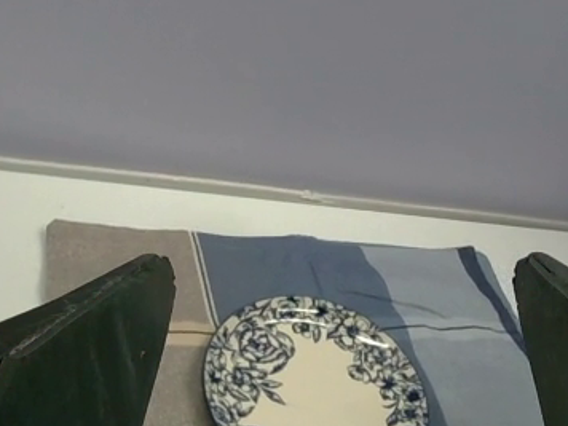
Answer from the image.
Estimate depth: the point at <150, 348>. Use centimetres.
Looks like 14 centimetres.
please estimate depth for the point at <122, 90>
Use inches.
It's about 28 inches away.
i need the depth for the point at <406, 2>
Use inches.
About 27 inches.
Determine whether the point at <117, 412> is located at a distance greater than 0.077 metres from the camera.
yes
